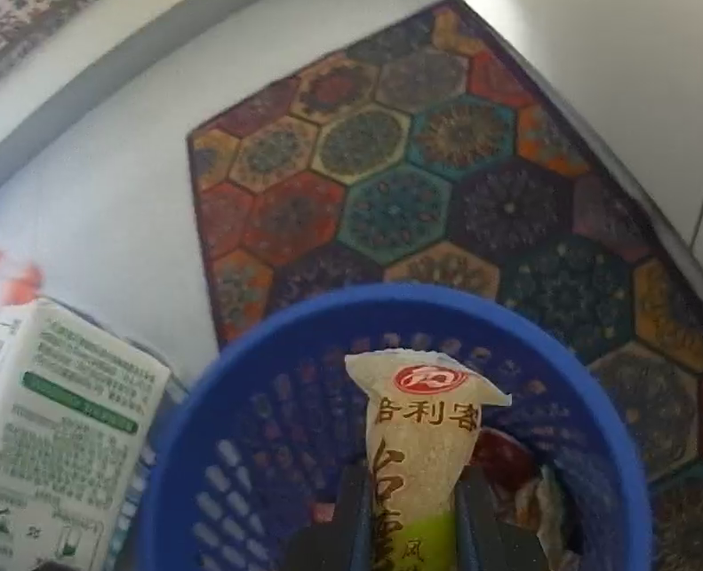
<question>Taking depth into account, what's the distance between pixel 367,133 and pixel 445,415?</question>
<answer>~60.8 centimeters</answer>
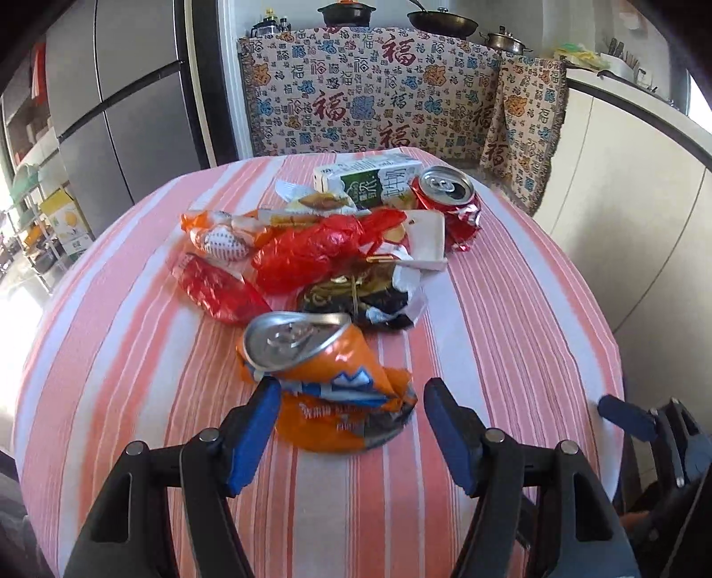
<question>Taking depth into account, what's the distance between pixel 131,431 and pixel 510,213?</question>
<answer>~41.7 centimeters</answer>
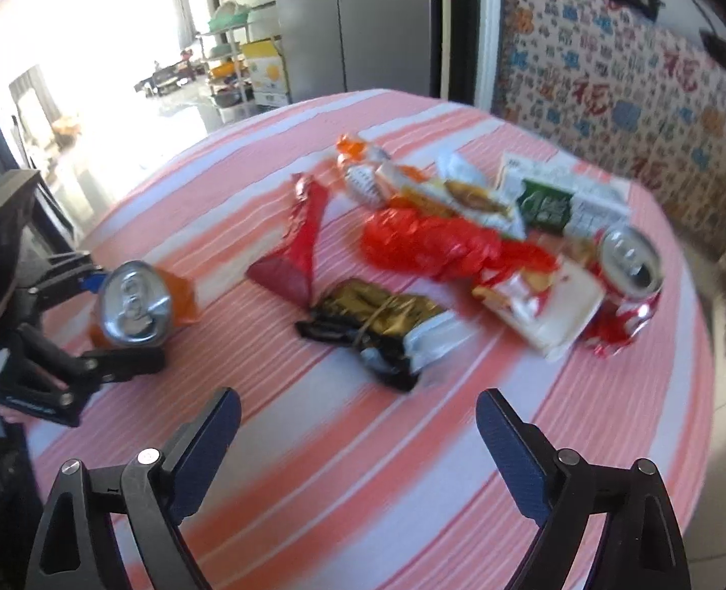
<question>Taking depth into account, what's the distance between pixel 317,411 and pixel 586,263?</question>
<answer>~21.0 centimeters</answer>
